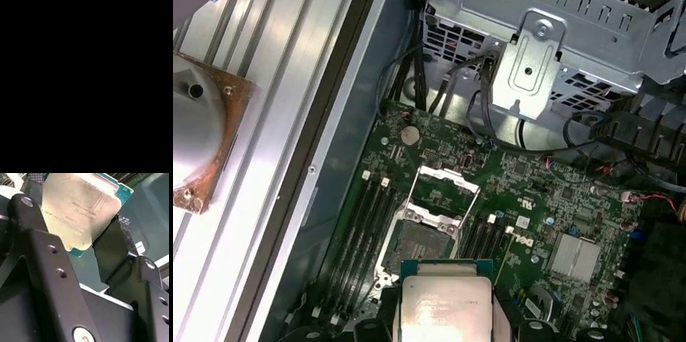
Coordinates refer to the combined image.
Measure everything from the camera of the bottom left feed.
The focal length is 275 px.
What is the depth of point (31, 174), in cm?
13.9
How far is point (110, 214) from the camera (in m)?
0.147
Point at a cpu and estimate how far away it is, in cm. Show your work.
Pixel: (81, 207)
Edge pixels: (42, 184), (107, 225)
Span in pixels = √((107 − 42)² + (225 − 184)²) = 77 px
Physical span ≈ 4.2 cm
Depth = focal length × physical span / span in pixels = 275 × 4.2 / 77 = 15.0 cm
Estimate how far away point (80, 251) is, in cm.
16.1
